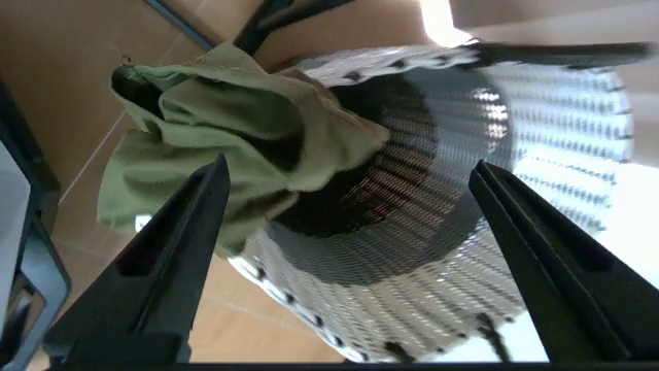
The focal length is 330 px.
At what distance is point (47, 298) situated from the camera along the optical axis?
1.207 ft

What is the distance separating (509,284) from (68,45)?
70.9 centimetres

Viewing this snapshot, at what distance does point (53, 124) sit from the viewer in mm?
486

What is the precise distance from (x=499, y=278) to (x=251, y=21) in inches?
21.91

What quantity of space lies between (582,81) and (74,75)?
2.217 feet

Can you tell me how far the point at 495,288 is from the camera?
46.2 centimetres

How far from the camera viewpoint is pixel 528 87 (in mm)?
433

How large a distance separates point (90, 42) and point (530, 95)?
0.624 metres

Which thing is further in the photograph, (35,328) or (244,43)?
(244,43)

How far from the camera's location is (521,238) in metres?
0.134

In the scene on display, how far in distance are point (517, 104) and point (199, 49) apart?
494 mm

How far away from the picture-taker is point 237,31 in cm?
54.7

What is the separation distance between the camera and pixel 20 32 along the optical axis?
1.444ft

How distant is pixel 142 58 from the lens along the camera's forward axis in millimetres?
513

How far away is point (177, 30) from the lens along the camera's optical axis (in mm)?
516

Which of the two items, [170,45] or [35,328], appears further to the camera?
[170,45]

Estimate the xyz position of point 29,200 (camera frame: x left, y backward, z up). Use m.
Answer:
(0.303, -0.333, -0.013)

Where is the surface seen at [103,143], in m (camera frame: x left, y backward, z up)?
(0.357, -0.525, 0.069)

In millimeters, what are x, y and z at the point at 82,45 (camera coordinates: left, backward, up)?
(353, -473, 204)

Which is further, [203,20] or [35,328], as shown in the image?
[203,20]

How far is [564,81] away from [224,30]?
0.495 meters
